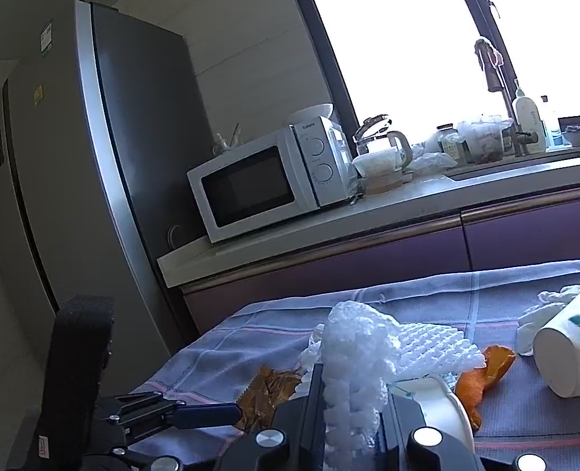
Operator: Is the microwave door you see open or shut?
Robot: Shut
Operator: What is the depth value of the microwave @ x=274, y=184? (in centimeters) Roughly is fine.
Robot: 95
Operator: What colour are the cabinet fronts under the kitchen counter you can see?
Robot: The cabinet fronts are purple.
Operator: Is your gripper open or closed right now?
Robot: Closed on a white bumpy item
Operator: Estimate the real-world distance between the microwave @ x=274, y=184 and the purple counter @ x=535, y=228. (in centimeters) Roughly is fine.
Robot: 67
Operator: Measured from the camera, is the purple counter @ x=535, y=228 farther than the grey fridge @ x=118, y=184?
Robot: no
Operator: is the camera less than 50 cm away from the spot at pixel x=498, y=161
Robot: no
